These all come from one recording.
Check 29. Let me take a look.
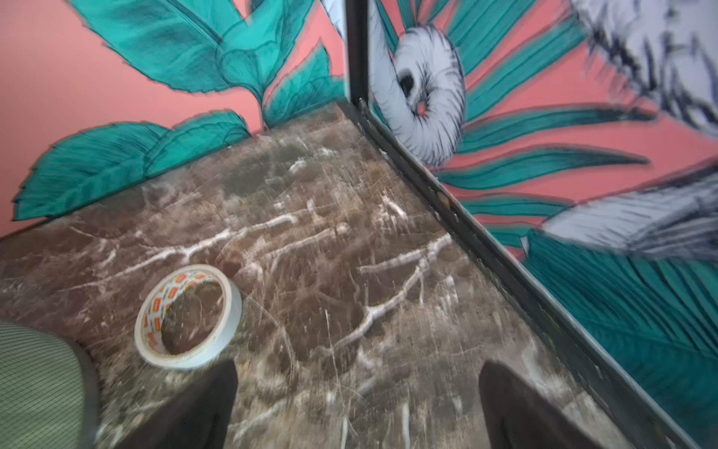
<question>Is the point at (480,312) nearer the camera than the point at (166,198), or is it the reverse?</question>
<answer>The point at (480,312)</answer>
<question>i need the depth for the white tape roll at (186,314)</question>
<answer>26.7 cm</answer>
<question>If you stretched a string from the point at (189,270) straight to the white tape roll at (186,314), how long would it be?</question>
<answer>4.4 cm</answer>
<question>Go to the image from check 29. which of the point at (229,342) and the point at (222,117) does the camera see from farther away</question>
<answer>The point at (222,117)</answer>
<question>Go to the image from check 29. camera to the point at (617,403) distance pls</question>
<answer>23.3 cm</answer>
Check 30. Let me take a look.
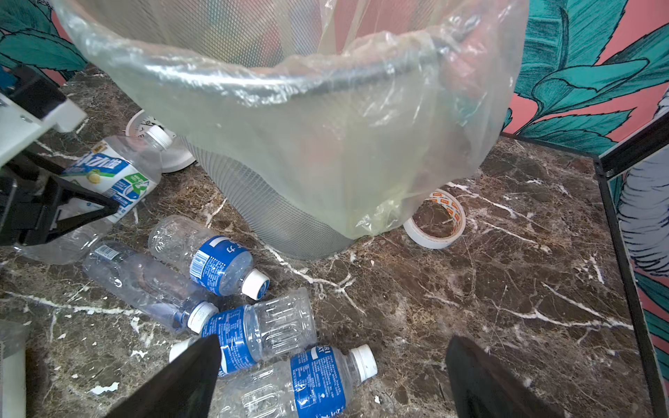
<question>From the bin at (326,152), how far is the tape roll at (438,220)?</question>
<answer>32.3 cm</answer>
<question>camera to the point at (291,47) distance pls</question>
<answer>30.6 cm</answer>
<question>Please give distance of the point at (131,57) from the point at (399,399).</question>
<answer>36.1 cm</answer>
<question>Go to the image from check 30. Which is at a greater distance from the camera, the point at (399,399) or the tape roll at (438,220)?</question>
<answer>The tape roll at (438,220)</answer>
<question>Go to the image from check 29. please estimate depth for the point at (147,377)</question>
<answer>24.0 cm</answer>
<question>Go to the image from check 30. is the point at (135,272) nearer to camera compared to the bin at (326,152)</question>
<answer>No</answer>
